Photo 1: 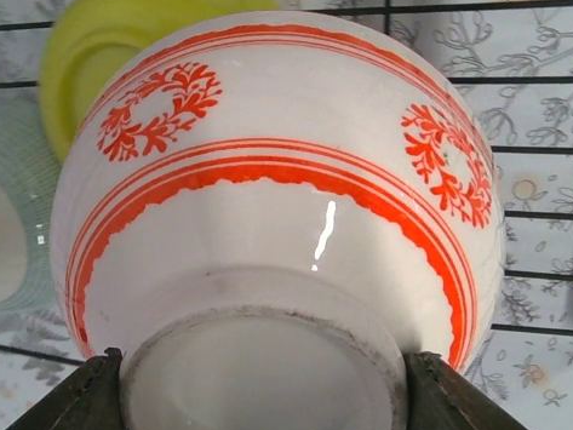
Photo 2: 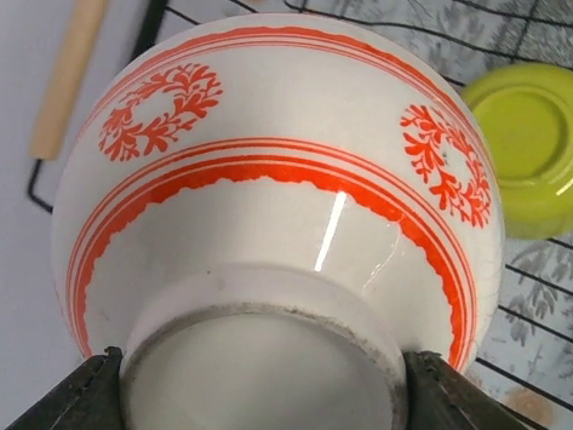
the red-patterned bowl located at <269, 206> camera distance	8.8 centimetres.
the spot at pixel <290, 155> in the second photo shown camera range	9.0 centimetres.
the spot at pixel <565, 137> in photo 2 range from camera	29.4 centimetres.
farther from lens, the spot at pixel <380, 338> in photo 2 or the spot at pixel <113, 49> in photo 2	The spot at pixel <113, 49> in photo 2.
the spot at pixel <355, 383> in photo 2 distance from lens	8.9 centimetres.
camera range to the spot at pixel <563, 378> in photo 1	26.3 centimetres.
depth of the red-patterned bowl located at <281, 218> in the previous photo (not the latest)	8.8 centimetres.
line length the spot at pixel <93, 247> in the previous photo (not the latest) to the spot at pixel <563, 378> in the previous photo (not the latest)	24.7 centimetres.
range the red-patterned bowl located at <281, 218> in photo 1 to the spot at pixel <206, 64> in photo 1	3.5 centimetres.
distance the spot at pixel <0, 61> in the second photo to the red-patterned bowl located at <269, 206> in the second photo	33.9 centimetres.
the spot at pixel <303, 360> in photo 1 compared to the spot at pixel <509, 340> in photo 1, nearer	The spot at pixel <303, 360> in photo 1.
